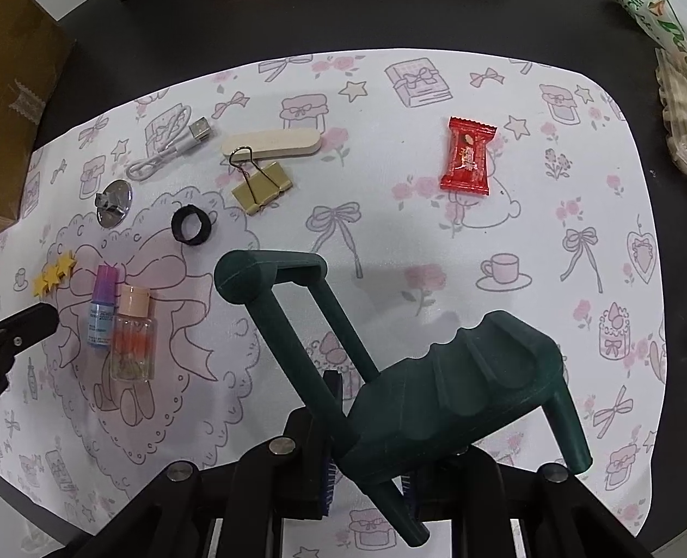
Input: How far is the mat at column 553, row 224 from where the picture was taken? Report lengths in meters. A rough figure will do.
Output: 0.18 meters
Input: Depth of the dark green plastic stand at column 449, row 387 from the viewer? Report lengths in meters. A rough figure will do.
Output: 0.08 meters
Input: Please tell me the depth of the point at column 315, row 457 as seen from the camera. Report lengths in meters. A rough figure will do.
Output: 0.08 meters
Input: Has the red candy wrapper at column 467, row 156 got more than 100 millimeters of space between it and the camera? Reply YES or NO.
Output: YES
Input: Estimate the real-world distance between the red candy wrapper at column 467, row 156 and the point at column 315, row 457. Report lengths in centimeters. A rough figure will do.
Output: 18 centimeters
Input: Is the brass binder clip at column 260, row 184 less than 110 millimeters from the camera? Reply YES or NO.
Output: NO
